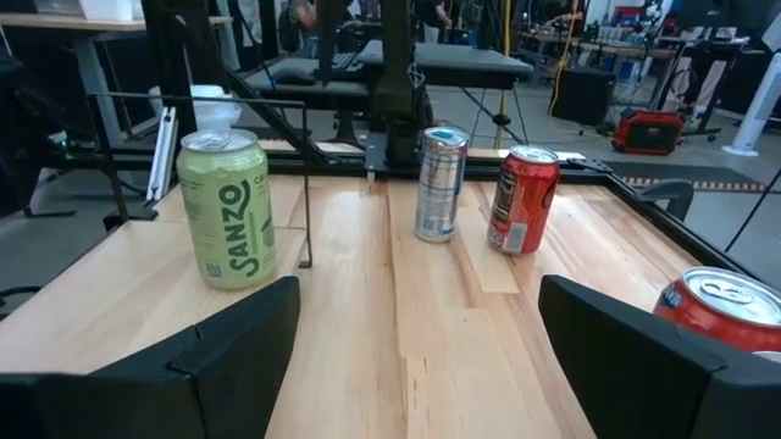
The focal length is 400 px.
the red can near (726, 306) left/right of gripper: right
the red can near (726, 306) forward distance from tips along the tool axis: 97mm
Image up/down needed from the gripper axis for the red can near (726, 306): down
